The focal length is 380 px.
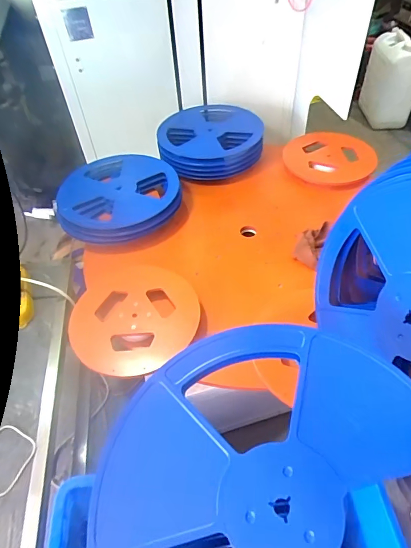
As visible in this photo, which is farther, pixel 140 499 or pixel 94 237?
pixel 94 237

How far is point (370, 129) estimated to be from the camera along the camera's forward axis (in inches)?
86.27

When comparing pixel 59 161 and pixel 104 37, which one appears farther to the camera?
pixel 59 161

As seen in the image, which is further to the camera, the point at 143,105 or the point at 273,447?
the point at 143,105

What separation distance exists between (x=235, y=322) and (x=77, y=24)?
3.162 feet

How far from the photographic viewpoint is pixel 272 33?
118.1 centimetres

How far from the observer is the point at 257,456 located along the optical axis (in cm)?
34.0

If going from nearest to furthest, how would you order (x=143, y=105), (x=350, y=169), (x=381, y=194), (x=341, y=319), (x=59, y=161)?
1. (x=381, y=194)
2. (x=341, y=319)
3. (x=350, y=169)
4. (x=143, y=105)
5. (x=59, y=161)

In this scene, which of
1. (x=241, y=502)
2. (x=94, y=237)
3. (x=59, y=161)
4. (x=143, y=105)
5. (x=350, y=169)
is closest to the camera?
(x=241, y=502)

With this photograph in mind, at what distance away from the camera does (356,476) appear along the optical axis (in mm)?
321

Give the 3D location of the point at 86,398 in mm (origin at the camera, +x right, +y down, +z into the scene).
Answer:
(-374, 391, 1198)

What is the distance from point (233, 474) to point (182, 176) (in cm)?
95.7

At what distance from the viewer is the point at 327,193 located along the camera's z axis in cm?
109.9

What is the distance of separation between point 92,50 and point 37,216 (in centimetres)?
100.7

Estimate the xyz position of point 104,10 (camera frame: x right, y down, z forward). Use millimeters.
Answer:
(-289, -755, 1091)

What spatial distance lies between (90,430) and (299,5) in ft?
4.919

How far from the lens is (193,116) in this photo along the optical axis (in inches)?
49.61

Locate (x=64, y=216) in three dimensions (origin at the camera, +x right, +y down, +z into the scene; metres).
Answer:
(-0.365, -0.148, 0.982)

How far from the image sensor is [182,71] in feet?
4.153

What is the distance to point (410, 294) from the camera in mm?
434

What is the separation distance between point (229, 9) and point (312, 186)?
59.5 cm

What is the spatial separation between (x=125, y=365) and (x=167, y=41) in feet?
3.337

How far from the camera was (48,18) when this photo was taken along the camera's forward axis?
1.063 metres
